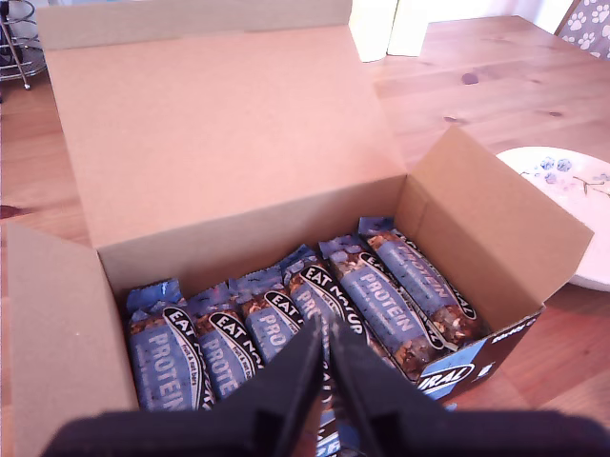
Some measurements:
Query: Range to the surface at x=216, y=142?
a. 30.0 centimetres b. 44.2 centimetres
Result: a
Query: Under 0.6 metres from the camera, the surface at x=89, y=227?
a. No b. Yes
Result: b
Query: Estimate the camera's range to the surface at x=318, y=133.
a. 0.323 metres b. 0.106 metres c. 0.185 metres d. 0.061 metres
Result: a
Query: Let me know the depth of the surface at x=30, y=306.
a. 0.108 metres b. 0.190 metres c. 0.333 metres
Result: b
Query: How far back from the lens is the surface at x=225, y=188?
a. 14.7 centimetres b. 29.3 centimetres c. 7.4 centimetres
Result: b
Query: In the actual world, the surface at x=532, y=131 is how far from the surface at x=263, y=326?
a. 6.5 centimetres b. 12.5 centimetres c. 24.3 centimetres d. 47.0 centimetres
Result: d
